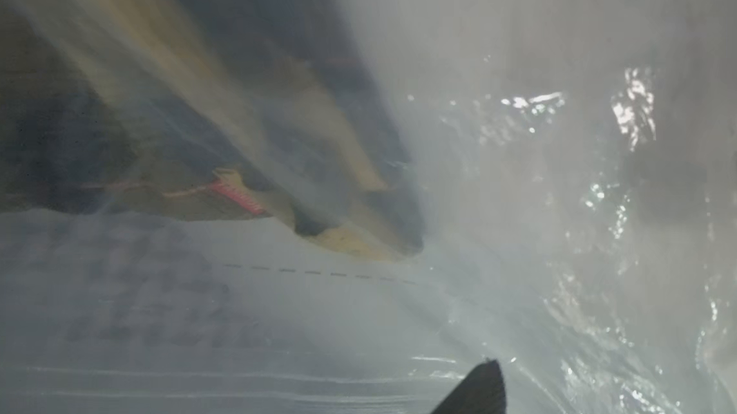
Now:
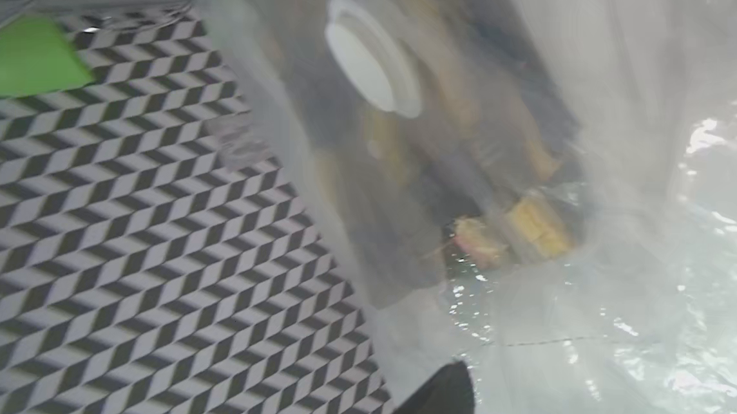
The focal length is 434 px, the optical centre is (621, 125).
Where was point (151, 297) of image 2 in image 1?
out of view
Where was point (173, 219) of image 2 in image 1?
out of view
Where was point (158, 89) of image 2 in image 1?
out of view
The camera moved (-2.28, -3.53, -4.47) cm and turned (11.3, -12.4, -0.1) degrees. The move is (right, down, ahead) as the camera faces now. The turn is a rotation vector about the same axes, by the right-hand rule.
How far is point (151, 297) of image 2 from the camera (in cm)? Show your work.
In image 1: out of view, so can't triangulate
Depth by eye ≈ 56.4 cm
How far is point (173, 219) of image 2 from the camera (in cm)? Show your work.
In image 1: out of view, so can't triangulate
Depth by eye ≈ 59.5 cm
